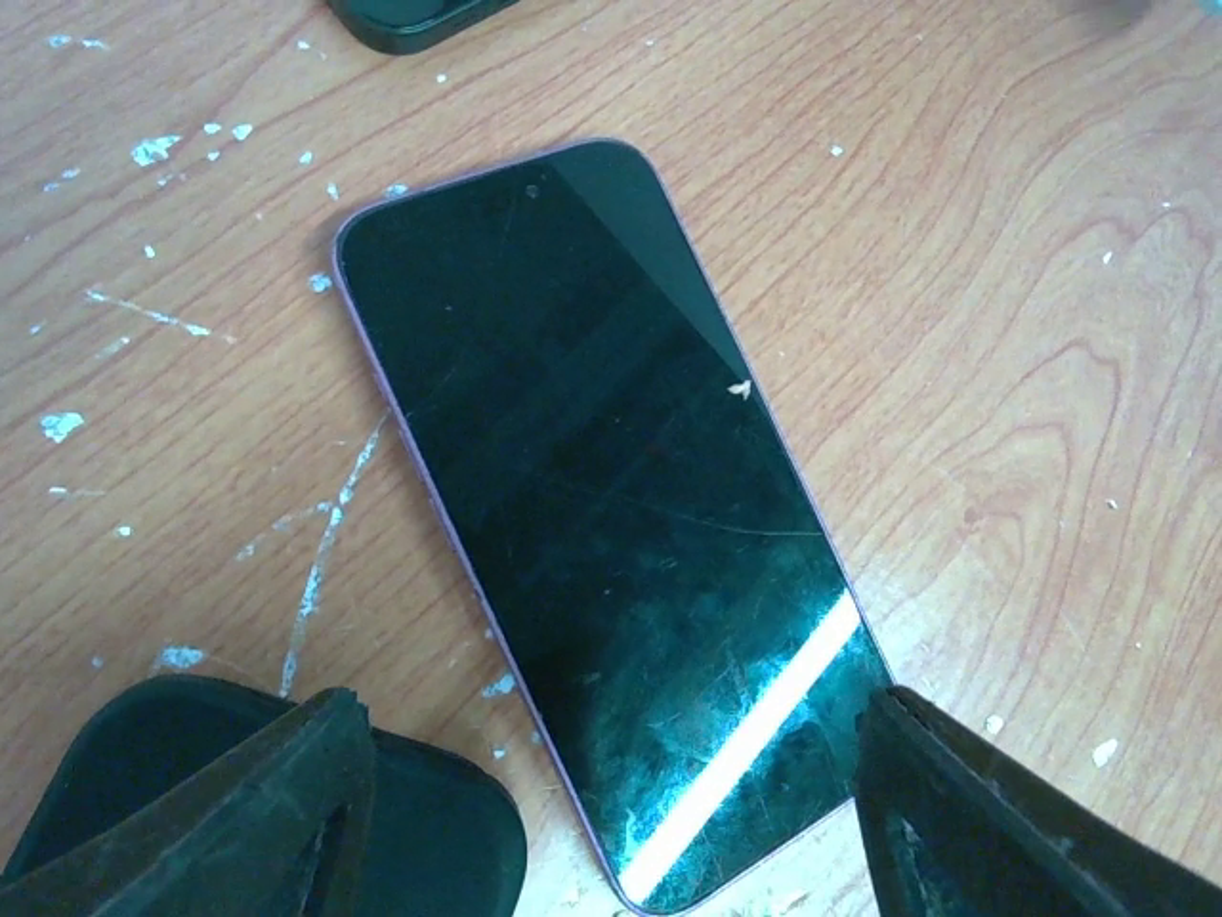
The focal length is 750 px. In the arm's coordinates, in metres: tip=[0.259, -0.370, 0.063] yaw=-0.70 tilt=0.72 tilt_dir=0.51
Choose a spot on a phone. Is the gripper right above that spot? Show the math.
Phone: pixel (621, 497)
Spot straight below the gripper: (543, 704)
Gap right in the image ≈ 0.014 m
Gap up in the image ≈ 0.039 m
Image right, in the arm's axes = (cos(yaw), sin(yaw)) = (cos(-0.70), sin(-0.70)) = (0.765, -0.644)
Image up, in the arm's axes = (-sin(yaw), cos(yaw)) = (0.644, 0.765)
Move = gap right · image right + gap up · image up = 0.014 · (0.765, -0.644) + 0.039 · (0.644, 0.765) = (0.036, 0.021) m
Target = tip + move = (0.259, -0.370) + (0.036, 0.021) = (0.295, -0.349) m
Distance to move = √(0.036² + 0.021²) = 0.042 m
Lined up (within 0.02 m)? 0.042 ≥ 0.02, so no
